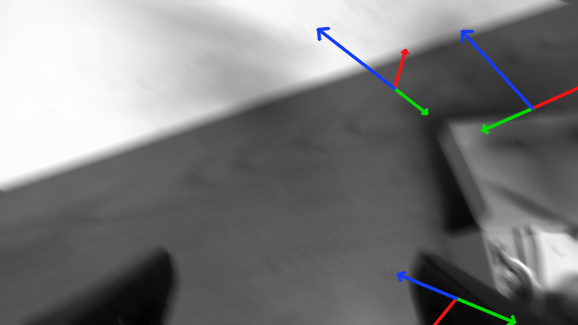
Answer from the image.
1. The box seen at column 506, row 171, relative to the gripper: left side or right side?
right
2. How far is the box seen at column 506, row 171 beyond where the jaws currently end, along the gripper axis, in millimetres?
299
